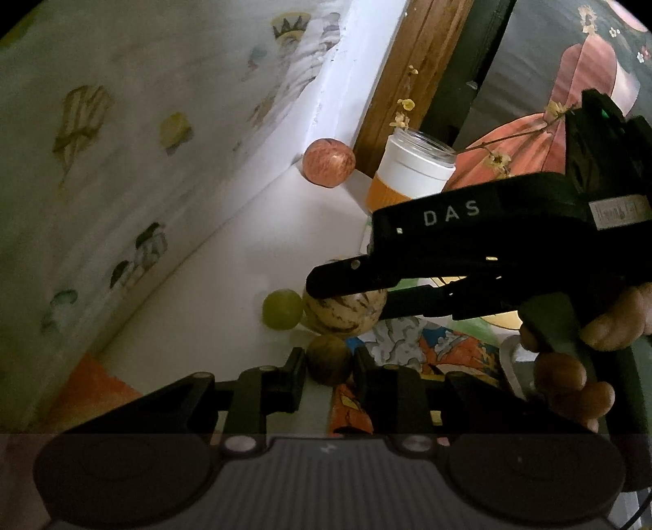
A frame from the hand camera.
<question>Does the green fruit at pixel (282, 308) span more than 1 cm in width?</question>
<answer>yes</answer>
<question>What camera-frame translation would place the brown fruit at pixel (329, 358) exactly where the green fruit at pixel (282, 308) is (left/right, up/down, forward/back)?</question>
<answer>left by 2.7 cm / up by 2.3 cm / forward by 2.4 cm</answer>
